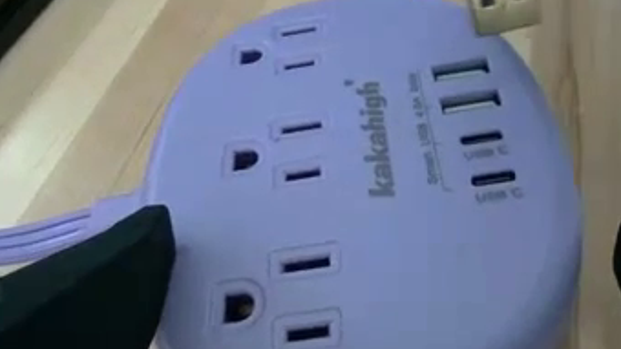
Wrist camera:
Input: Imagine showing someone this image flipped left-to-right; which object would they see farther left, the USB port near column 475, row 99 or the round purple power hub?
A. the USB port
B. the round purple power hub
Output: A.
Input: If a scanner read the photo column by column starting from the left, which would it reach first: the USB port or the round purple power hub?
A. the USB port
B. the round purple power hub
Output: B.
Input: If the photo were a map with north at the top, would the USB port be south of the round purple power hub?
A. no
B. yes
Output: A.
